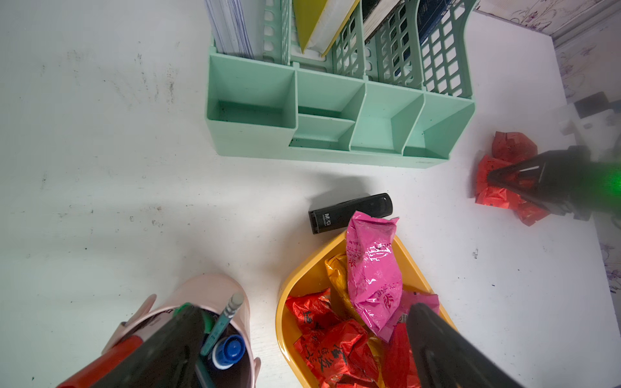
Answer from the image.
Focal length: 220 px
In order to align with the smooth plastic storage box at x=376, y=104, should the arm translate left or right? Tell me briefly.
=> Right, that's it.
Side offset from my fingertips to the red sachet at x=311, y=309? (in inches) Answer in a sentence.
=> It's 0.2 inches right.
How far does the arm still need to advance before the fingertips are even with the smooth plastic storage box at x=376, y=104? (in inches) Tell me briefly.
=> 9.4 inches.
What's the camera depth reading for the red sachet at x=311, y=309? (in inches) Answer in a sentence.
=> Its depth is about 9.3 inches.
